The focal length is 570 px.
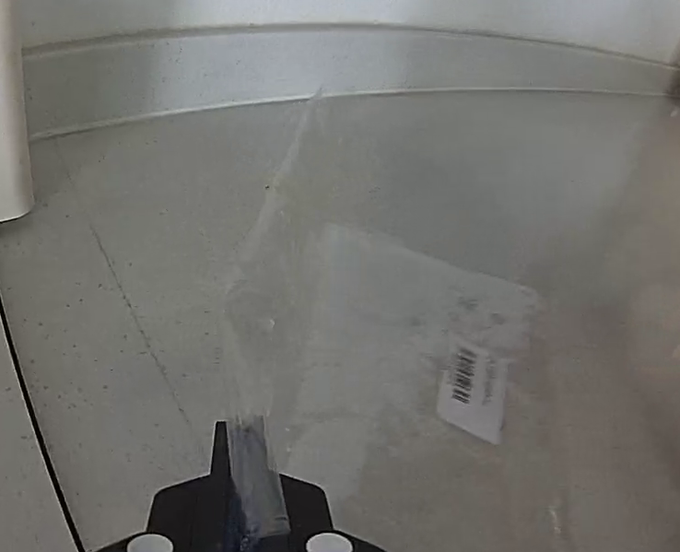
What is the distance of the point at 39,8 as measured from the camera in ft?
0.801

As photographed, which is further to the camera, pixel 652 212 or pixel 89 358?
pixel 652 212

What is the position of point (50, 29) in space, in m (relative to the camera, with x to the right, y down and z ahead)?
(-0.150, -0.136, 0.256)

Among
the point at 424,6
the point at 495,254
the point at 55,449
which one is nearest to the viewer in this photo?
the point at 55,449

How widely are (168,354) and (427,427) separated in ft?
0.343

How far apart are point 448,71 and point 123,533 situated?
42.6 cm

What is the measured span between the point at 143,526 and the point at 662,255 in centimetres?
38.5

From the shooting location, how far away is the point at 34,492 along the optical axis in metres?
0.153

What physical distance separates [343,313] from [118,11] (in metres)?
0.206

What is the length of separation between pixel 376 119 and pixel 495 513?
28.1cm

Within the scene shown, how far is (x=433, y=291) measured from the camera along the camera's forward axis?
0.901 feet

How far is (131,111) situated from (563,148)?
0.348 metres

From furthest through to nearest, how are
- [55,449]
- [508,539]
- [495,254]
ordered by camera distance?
[495,254]
[508,539]
[55,449]

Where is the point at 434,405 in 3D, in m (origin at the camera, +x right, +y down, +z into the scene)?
(0.039, 0.051, 0.225)

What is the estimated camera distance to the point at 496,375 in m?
0.245

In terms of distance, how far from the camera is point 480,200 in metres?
0.349

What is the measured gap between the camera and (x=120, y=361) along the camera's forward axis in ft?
0.652

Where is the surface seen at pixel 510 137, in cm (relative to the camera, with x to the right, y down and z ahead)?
(14.1, -11.0, 43.8)

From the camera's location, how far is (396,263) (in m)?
0.282

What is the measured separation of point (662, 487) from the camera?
0.737 ft

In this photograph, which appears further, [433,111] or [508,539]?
[433,111]

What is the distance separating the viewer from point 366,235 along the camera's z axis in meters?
0.291
